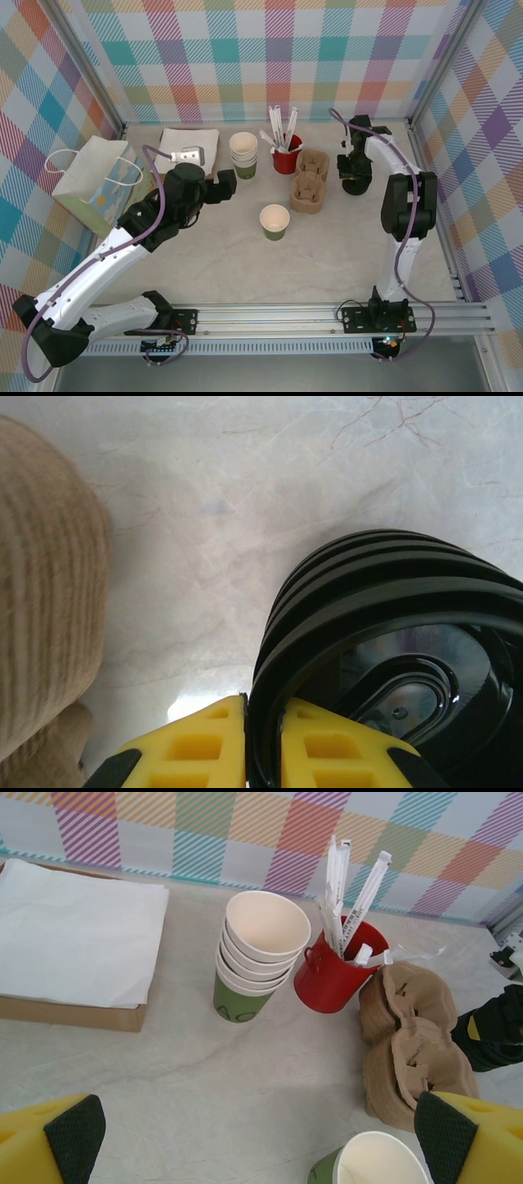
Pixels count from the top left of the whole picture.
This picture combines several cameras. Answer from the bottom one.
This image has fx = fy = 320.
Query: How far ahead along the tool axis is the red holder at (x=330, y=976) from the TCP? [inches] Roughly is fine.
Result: 13in
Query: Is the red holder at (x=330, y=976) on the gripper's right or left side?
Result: right
